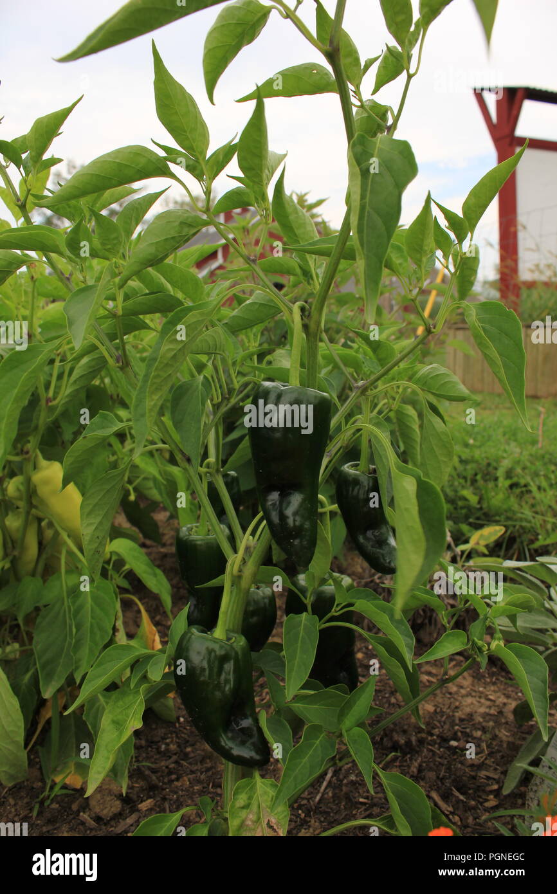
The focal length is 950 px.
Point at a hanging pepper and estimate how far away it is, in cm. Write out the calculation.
Pixel: (289, 462)
Edge pixels: (285, 385), (298, 566)
Span in the image = √((298 - 285)² + (566 - 385)²) = 181 px
Physical span ≈ 11.0 cm
Depth = focal length · physical span / span in the image = 950 · 11.0 / 181 = 57.7 cm
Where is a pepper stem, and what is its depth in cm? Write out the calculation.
Pixel: (225, 601)
Edge pixels: (219, 638), (231, 556)
Span in the image = √((231 - 219)² + (638 - 556)²) = 83 px
Physical span ≈ 5.7 cm
Depth = focal length · physical span / span in the image = 950 · 5.7 / 83 = 65.2 cm
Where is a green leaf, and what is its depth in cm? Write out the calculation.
Pixel: (375, 203)
Edge pixels: (366, 319), (383, 135)
Span in the image = √((383 - 366)² + (319 - 135)²) = 185 px
Physical span ≈ 9.6 cm
Depth = focal length · physical span / span in the image = 950 · 9.6 / 185 = 49.3 cm
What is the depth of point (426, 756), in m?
0.938
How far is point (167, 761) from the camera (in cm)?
92.5
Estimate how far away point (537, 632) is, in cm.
90.4
